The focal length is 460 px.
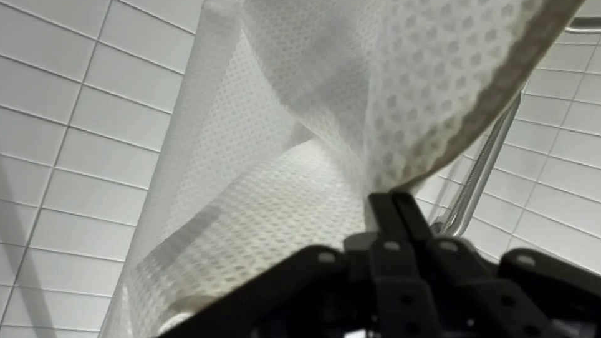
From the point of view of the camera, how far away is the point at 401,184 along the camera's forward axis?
0.166 meters

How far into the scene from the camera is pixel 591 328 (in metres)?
0.105

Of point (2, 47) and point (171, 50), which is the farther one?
point (171, 50)

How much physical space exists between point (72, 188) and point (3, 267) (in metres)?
0.170

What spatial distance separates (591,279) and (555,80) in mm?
1244

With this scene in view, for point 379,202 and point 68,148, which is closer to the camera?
point 379,202

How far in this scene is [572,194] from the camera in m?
1.064

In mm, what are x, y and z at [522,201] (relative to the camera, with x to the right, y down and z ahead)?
(566, 83, 1151)

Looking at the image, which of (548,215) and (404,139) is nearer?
(404,139)

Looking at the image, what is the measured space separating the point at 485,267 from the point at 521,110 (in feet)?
4.094

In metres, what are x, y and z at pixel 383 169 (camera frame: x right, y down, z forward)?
(0.030, 0.000, 0.167)

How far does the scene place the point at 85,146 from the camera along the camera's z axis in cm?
78.8

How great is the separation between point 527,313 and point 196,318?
0.067 meters

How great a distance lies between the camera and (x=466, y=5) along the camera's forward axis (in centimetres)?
15.1

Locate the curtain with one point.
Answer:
(311,75)

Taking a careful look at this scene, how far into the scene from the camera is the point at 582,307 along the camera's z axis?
0.338 feet

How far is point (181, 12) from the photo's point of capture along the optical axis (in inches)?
30.83

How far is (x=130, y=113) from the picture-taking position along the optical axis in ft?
2.624
